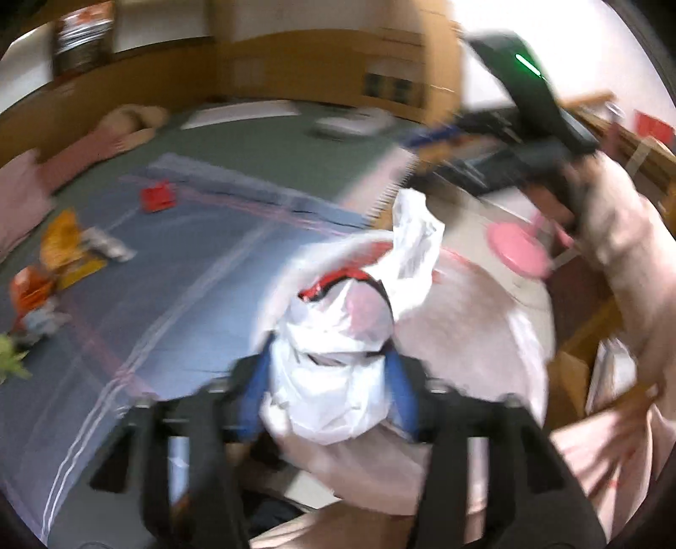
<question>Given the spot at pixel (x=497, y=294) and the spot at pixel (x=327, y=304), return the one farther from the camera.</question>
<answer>the spot at pixel (x=497, y=294)</answer>
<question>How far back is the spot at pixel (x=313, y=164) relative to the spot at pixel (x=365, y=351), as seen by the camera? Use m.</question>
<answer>about 0.489 metres</answer>
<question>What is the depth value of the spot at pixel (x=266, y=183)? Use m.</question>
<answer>about 0.506 metres</answer>
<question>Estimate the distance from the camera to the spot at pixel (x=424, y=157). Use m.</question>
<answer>about 0.714 metres</answer>
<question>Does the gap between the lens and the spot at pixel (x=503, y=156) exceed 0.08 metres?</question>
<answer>yes</answer>
